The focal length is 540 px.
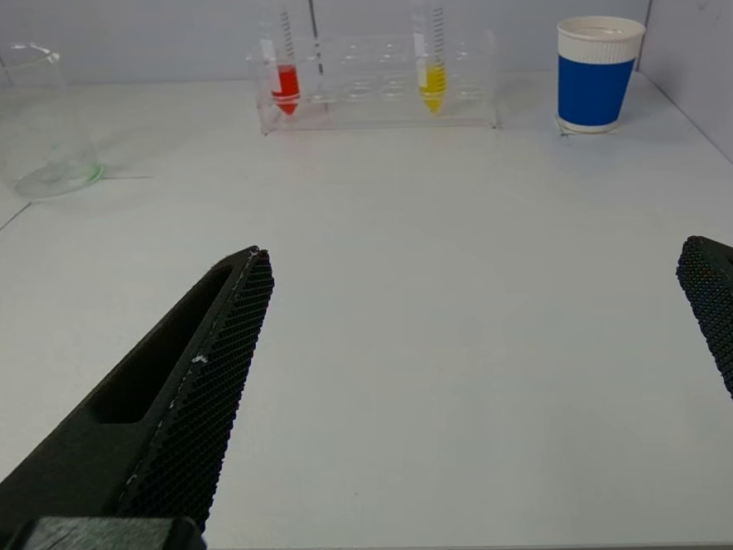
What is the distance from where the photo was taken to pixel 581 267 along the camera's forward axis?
34.0cm

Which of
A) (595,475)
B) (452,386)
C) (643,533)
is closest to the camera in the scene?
(643,533)

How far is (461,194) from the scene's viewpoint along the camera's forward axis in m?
0.429

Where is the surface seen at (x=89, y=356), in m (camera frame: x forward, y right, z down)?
(0.323, -0.154, 0.046)

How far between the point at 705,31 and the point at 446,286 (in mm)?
383

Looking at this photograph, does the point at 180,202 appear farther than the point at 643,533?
Yes

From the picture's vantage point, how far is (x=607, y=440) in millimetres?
237

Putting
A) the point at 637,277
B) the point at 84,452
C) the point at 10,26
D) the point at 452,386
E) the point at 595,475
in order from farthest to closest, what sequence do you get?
the point at 10,26, the point at 637,277, the point at 452,386, the point at 595,475, the point at 84,452

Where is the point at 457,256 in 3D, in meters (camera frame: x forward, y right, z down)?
(0.362, 0.062, -0.013)

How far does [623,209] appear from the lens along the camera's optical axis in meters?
0.390

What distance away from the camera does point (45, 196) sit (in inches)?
19.22

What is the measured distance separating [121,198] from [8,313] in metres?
0.143

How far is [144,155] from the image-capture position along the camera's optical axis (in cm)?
54.0

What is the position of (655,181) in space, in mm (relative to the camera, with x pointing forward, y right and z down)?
(416, 237, -77)

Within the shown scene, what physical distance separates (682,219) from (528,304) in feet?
0.517

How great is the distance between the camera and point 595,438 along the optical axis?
0.238 m

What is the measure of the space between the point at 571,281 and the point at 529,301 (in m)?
0.035

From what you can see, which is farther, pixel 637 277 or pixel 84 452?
pixel 637 277

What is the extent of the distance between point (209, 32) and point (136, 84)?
12.4cm

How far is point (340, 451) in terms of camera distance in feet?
0.827

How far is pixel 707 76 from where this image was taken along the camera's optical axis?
0.470m

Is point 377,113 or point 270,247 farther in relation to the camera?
point 377,113

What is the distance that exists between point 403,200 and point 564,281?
0.152 meters
